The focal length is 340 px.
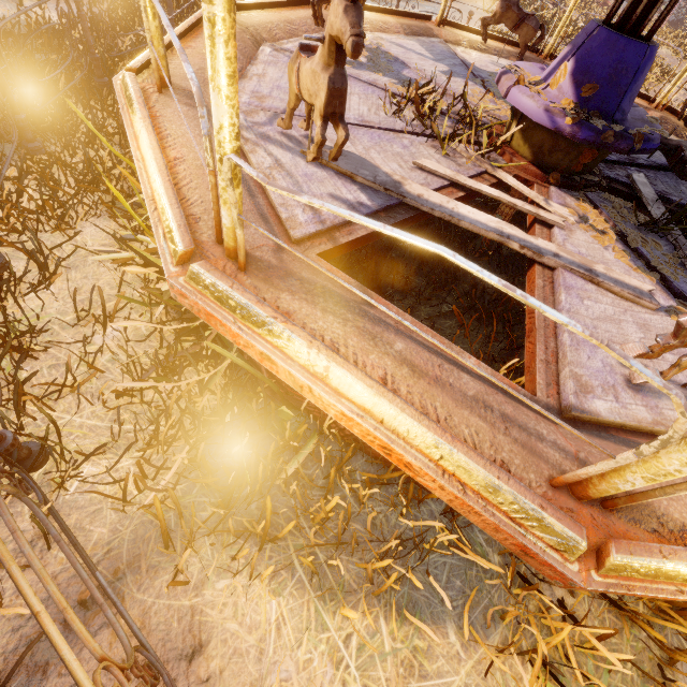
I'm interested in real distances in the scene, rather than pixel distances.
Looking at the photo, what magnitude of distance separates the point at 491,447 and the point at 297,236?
1.56 m

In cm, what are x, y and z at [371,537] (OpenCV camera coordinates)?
(19, 127, 225)

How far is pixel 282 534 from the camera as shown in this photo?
2.04 metres

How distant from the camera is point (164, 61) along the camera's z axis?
2500 millimetres

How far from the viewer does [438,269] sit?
4219 mm

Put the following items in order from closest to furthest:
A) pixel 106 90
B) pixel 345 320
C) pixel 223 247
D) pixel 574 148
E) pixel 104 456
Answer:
pixel 345 320
pixel 223 247
pixel 104 456
pixel 574 148
pixel 106 90

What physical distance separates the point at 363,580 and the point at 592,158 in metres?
4.02

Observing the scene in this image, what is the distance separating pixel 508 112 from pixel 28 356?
5582 millimetres

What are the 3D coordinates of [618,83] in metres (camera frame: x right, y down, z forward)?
(2.31, -2.18, 2.88)

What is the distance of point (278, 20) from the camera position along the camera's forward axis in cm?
410

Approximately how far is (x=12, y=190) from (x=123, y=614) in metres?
4.88

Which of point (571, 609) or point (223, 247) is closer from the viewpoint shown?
point (223, 247)

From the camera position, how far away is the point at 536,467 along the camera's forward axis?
1.45 m

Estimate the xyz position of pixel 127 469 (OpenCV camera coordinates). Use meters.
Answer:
(-1.59, 0.92, 2.52)

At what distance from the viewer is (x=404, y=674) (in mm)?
1791

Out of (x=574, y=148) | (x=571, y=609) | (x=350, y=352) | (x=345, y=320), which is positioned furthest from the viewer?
(x=574, y=148)

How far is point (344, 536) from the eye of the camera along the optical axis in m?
2.26

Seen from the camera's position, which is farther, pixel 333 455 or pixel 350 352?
pixel 333 455

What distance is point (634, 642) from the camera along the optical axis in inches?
86.4

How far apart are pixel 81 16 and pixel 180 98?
3.99m

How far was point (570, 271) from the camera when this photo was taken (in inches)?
97.5

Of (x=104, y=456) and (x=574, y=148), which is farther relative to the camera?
(x=574, y=148)

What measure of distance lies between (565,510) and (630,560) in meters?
0.23
